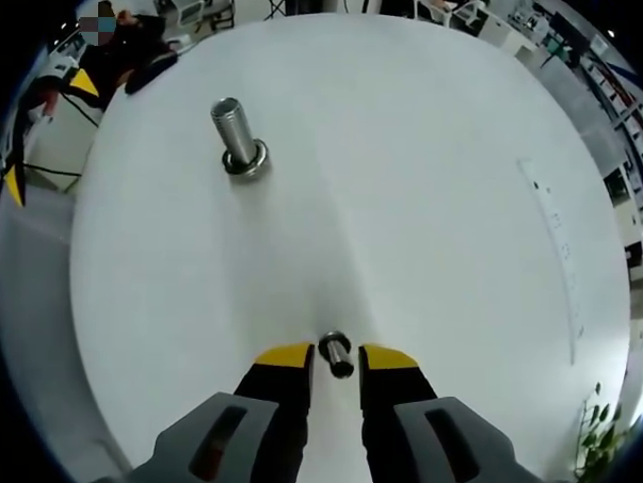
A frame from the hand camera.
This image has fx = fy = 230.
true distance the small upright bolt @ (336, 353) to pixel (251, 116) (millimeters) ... 211
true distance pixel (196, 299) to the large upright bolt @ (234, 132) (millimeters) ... 116
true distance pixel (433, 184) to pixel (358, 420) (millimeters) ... 193
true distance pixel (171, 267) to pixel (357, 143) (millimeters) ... 183
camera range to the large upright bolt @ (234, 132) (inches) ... 4.8
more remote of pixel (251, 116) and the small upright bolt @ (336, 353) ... pixel (251, 116)
